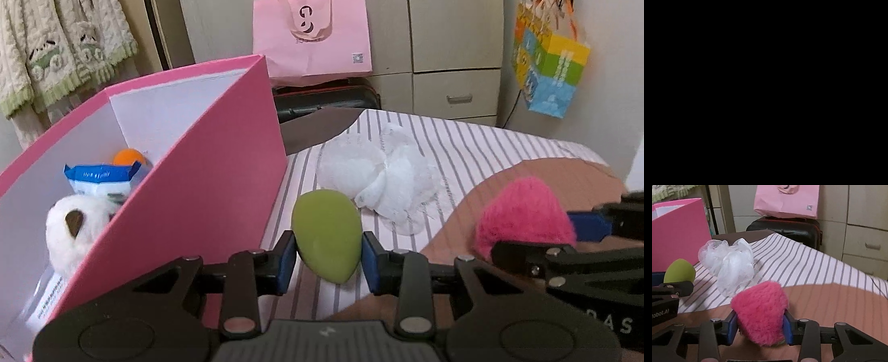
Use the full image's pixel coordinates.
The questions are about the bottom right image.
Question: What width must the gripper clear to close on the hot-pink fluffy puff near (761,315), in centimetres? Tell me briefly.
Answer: Probably around 4.2 centimetres.

